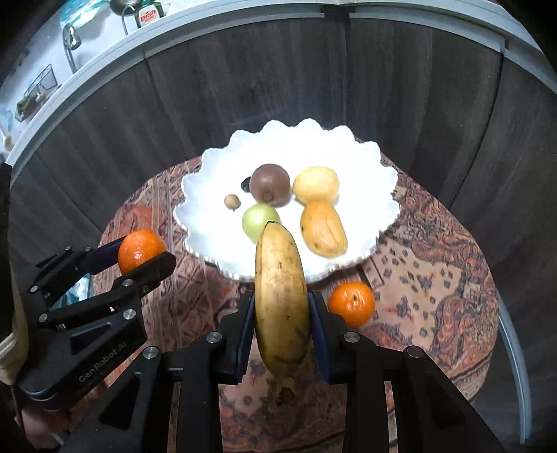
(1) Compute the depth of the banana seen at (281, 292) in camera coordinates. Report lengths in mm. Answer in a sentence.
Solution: The z-distance from the camera to the banana seen at (281, 292) is 106 millimetres.
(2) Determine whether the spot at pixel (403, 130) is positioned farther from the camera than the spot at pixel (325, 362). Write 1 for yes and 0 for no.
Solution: 1
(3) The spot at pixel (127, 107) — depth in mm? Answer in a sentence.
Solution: From where the picture was taken, the spot at pixel (127, 107) is about 316 millimetres away.
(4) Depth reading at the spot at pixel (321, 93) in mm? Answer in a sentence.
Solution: The spot at pixel (321, 93) is at a depth of 455 millimetres.
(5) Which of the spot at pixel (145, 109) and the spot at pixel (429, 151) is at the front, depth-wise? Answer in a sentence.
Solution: Comparing the spot at pixel (145, 109) with the spot at pixel (429, 151), the nearer to the camera is the spot at pixel (429, 151).
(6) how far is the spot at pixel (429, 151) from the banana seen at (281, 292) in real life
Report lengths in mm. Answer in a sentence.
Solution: The distance separating the banana seen at (281, 292) and the spot at pixel (429, 151) is roughly 374 millimetres.
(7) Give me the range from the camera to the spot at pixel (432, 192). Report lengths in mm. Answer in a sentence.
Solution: Measured from the camera, the spot at pixel (432, 192) is 329 millimetres away.
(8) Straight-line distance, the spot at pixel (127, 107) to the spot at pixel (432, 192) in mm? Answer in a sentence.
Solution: The 3D distance between the spot at pixel (127, 107) and the spot at pixel (432, 192) comes to 663 millimetres.
